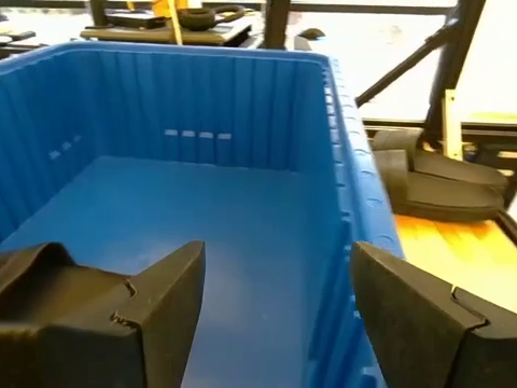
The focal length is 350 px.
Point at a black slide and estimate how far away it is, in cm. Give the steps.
Location: (429, 163)
Edges: (380, 131), (480, 184)
Apparent size = √((480 - 380)² + (184 - 131)²) = 113 px
Real size ≈ 18.8 cm
Depth = focal length · real size / apparent size = 350 · 18.8 / 113 = 58.2 cm
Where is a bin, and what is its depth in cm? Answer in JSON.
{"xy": [122, 150], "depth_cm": 63.1}
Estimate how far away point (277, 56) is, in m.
0.52
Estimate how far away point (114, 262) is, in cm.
42.3
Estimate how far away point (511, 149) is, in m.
0.74
